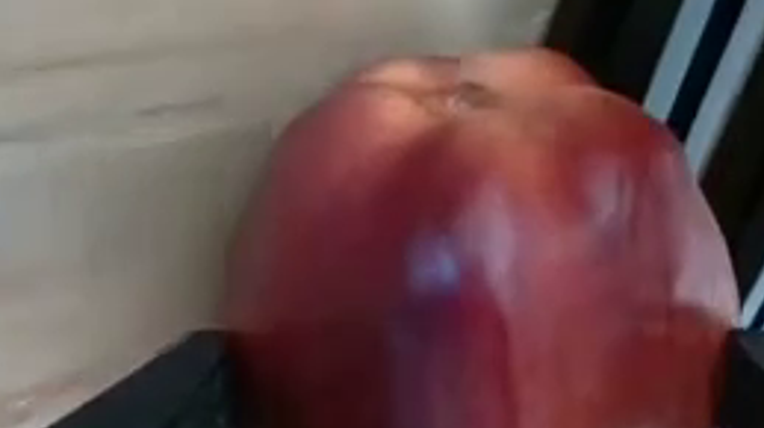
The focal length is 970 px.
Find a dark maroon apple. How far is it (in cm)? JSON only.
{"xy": [482, 314], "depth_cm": 9.1}
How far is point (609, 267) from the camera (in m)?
0.098
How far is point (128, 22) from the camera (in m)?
0.108
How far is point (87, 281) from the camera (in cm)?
13.0
